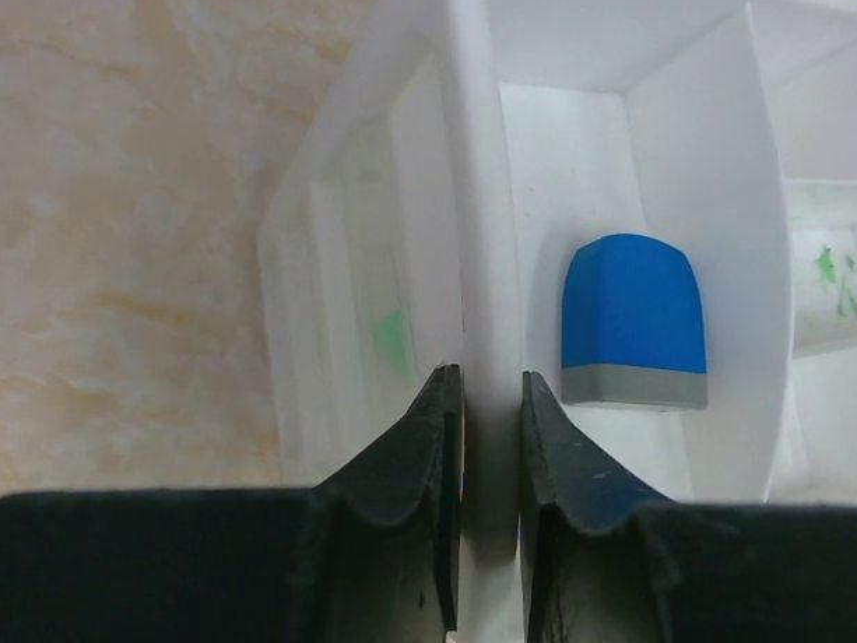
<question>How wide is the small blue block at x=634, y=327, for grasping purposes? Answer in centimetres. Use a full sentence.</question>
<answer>To grasp the small blue block at x=634, y=327, the gripper must open about 4.2 centimetres.</answer>
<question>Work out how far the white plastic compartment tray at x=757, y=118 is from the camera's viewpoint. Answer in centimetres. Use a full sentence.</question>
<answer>The depth of the white plastic compartment tray at x=757, y=118 is 17.1 centimetres.</answer>
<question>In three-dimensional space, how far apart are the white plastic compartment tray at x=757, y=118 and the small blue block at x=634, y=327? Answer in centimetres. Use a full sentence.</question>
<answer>Going straight from the white plastic compartment tray at x=757, y=118 to the small blue block at x=634, y=327 covers 6.9 centimetres.</answer>
